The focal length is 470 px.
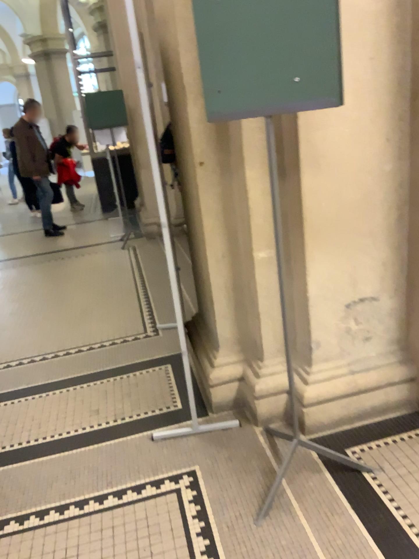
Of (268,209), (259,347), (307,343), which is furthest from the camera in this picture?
(259,347)

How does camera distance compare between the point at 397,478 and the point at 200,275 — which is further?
the point at 200,275

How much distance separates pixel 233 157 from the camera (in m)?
2.06

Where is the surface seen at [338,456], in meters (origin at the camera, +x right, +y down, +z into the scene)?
(0.53, 0.74, 1.95)

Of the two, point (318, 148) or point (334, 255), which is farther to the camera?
point (334, 255)

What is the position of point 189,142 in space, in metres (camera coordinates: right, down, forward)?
(-0.09, -0.61, 2.11)

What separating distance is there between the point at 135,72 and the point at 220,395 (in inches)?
62.0

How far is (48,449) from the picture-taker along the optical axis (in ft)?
7.54

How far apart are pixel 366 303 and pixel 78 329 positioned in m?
2.33

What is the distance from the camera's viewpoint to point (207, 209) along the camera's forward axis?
2.18 meters

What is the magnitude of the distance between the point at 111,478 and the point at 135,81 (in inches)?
65.6

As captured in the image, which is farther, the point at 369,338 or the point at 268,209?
the point at 369,338

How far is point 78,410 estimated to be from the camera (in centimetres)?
259

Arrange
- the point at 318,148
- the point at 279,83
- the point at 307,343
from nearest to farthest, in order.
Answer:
the point at 279,83
the point at 318,148
the point at 307,343

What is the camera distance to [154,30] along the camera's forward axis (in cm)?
211

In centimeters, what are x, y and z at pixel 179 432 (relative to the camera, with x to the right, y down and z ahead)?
(-15, 76, 231)

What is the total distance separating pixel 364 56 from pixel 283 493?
1715 millimetres

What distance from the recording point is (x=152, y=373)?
9.39 feet

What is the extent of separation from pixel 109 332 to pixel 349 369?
1.96 m

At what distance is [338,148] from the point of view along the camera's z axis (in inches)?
73.8

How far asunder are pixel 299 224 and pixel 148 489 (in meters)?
1.28

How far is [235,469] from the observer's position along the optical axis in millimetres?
2021

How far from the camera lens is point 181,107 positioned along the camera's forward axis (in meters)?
2.17
